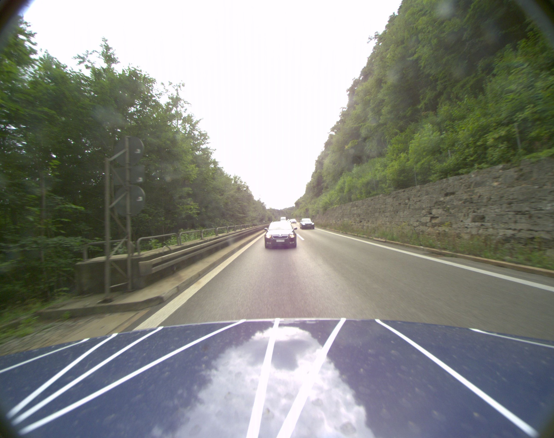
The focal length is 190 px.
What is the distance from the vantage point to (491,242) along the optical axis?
6.42 m

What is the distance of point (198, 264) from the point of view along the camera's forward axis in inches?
281

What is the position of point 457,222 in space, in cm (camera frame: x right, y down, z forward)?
(752, 6, 815)

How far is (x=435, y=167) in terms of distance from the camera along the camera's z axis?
10913mm

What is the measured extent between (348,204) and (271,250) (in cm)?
1530

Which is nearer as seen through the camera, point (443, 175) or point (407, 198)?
point (443, 175)

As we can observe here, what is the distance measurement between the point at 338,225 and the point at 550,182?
1995 cm

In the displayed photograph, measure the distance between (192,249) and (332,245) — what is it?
26.2ft

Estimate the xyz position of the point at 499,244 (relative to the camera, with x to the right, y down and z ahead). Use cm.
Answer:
(732, 76, 643)

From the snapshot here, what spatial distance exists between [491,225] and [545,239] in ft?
4.89

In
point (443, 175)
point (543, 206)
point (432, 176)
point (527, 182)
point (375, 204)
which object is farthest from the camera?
point (375, 204)

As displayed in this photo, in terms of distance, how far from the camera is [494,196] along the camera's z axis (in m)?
6.93

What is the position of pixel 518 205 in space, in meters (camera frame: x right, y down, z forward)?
(7.63, -0.48, 6.17)

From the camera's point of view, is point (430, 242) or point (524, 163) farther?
point (430, 242)

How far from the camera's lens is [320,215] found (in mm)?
39696

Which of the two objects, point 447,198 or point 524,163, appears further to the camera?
point 447,198

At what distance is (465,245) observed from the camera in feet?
22.1

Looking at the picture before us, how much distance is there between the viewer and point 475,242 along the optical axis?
23.3 ft

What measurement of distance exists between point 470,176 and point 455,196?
38.5 inches

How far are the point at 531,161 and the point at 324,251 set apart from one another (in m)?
7.52

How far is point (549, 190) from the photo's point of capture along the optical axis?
217 inches

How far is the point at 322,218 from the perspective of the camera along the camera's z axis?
37.4m

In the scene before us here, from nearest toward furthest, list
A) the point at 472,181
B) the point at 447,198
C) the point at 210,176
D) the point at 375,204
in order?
the point at 472,181
the point at 447,198
the point at 375,204
the point at 210,176
